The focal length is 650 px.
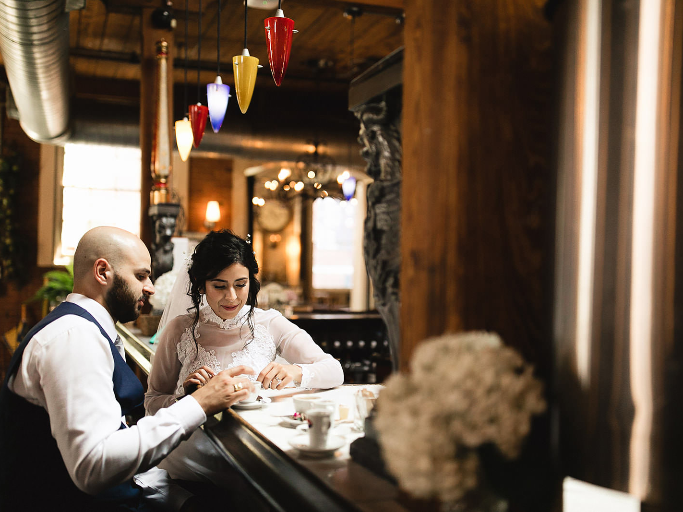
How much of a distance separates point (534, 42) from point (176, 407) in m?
1.28

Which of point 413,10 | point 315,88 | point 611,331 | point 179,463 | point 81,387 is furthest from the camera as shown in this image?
point 315,88

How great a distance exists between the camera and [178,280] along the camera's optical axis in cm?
323

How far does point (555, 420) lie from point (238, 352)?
68.8 inches

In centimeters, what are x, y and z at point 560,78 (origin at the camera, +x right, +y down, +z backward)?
(39, -32, -116)

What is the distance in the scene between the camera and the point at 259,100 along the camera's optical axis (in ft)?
28.7

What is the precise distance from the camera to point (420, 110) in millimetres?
1225

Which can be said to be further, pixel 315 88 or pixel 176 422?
pixel 315 88

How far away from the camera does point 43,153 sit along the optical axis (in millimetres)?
8131

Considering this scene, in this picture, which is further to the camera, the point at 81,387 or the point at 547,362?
the point at 81,387

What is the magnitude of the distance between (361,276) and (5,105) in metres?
5.90

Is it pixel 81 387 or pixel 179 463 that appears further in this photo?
pixel 179 463

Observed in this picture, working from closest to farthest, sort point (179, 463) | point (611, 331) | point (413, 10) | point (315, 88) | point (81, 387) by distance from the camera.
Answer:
point (611, 331)
point (413, 10)
point (81, 387)
point (179, 463)
point (315, 88)

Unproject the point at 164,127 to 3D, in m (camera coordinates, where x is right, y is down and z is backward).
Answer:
(-1.52, -1.10, -5.58)

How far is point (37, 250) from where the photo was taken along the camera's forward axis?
8116 millimetres

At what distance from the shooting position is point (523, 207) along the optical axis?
1269 mm

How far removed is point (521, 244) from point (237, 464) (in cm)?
88

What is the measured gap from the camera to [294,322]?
6254 millimetres

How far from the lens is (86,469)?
5.14 feet

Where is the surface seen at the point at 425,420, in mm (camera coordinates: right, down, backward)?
(121, 238, -935)

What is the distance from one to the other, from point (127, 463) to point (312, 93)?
306 inches

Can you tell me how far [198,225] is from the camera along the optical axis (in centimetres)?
949

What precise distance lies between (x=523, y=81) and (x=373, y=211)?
0.41m
